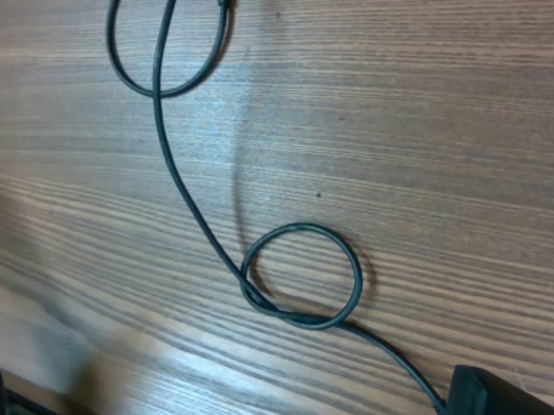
distance camera the point at (126, 219)
Roughly is fine. -> 411 millimetres
what is distance of the point at (78, 37) to the camera
Roughly is fine. -> 435 millimetres
Say the depth of the point at (431, 245). Roughly is fine. -> 314 millimetres
Find the real distance, not the image one, between the point at (431, 245) and the point at (52, 397). Roughly is fine. -> 395 millimetres
Depth order question: does the point at (52, 397) come after the point at (252, 276) going away from the camera? Answer yes or no. -> yes
what depth is the point at (327, 179) at
Roughly is fine. -> 341 millimetres
What's the distance from my viewpoint to the point at (155, 156)? Roughly is fine. -> 399 millimetres
